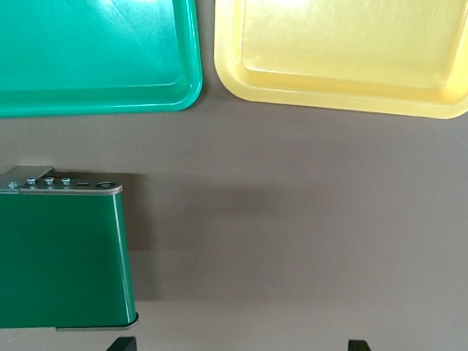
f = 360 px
Tell me the along-axis distance from the gripper's tips to the yellow tray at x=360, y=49. I need it in cm. Roughly is fine. Leave out the unit. Answer: 21
In the left-right direction, how far is the yellow tray from the fingers (cm)? Roughly is fine. Leave out the unit. Positive means right. Answer: 10
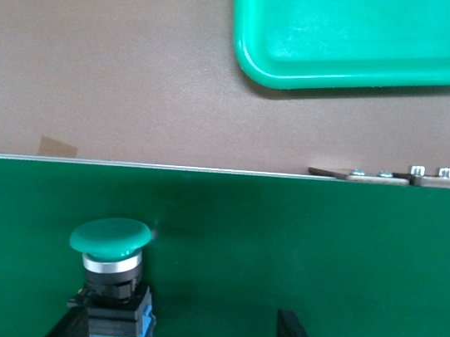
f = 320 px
In the left-right direction, how far is the button at x=111, y=290 from the fingers (cm)? Roughly is fine. Leave out the unit. Count right as positive. Answer: -4
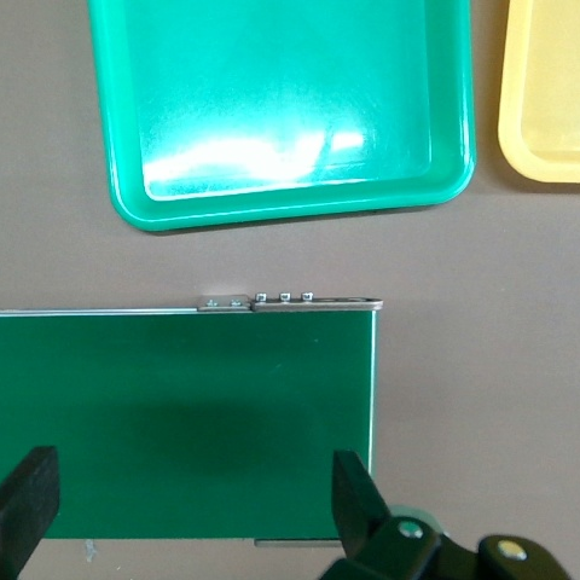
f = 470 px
In the left-right direction, how far is the green tray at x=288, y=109 from the fingers (cm)? Roughly is fine. Leave out the unit. Count right as positive. Answer: 5
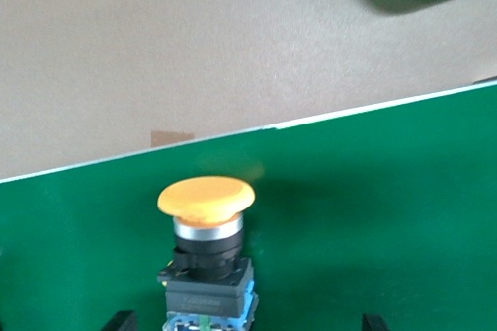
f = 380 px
In the left-right direction, how far is the belt button at x=206, y=272 from the fingers (cm)? Roughly is fine. Leave out the unit. Count right as positive. Answer: -2
